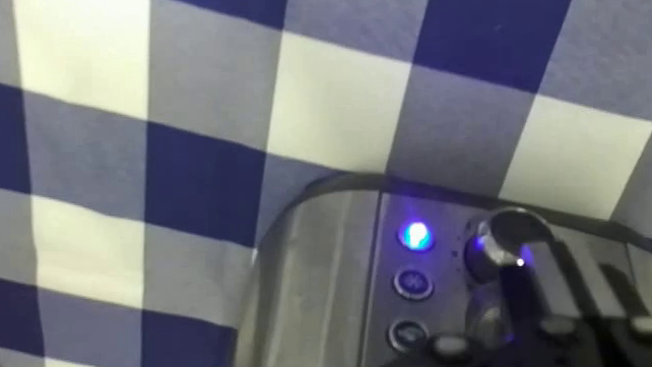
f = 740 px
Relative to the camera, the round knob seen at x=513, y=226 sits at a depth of 0.209 meters.
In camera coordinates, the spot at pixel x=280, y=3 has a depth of 0.230 meters.
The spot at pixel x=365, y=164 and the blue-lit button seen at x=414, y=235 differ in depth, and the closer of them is the blue-lit button seen at x=414, y=235.
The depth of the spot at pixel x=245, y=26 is 0.237 meters.
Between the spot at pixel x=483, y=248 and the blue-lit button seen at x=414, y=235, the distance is 0.024 meters.
